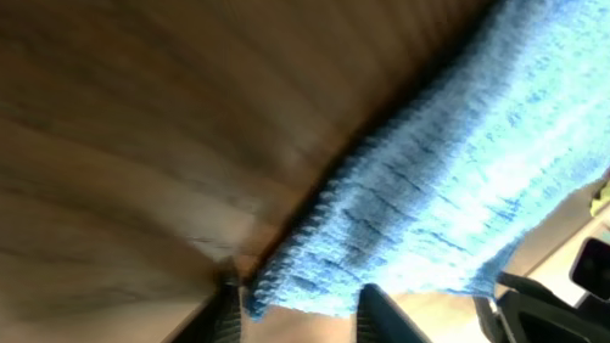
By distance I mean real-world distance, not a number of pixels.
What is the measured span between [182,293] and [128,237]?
0.03 meters

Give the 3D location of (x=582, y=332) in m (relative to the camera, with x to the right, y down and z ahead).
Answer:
(0.187, 0.109, 0.272)

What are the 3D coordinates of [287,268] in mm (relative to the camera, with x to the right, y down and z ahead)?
(-4, 24, 100)

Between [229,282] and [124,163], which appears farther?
[229,282]

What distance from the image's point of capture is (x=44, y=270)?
0.195 feet

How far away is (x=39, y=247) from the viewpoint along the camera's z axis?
0.06 m

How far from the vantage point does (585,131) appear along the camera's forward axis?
0.17 m

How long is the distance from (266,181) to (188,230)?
0.056 ft

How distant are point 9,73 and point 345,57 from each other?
4.6cm

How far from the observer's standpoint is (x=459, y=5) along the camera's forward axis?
7.4 centimetres

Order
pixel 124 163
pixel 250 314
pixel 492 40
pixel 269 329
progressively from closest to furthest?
pixel 124 163
pixel 492 40
pixel 250 314
pixel 269 329

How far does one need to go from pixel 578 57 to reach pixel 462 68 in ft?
0.18

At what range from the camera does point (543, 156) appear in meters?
0.16

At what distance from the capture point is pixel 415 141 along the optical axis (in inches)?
3.80

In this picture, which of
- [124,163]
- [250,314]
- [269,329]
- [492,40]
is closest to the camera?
[124,163]

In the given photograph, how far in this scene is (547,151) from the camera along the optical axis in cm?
15.7

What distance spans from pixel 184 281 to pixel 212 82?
5.0cm

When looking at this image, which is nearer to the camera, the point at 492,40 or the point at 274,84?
the point at 274,84

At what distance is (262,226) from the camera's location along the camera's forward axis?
0.09 meters

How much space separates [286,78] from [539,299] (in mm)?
302

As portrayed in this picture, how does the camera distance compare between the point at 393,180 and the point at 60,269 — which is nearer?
the point at 60,269

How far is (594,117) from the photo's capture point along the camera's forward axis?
162 millimetres

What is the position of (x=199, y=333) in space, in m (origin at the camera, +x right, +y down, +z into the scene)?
(-0.018, 0.028, 0.067)
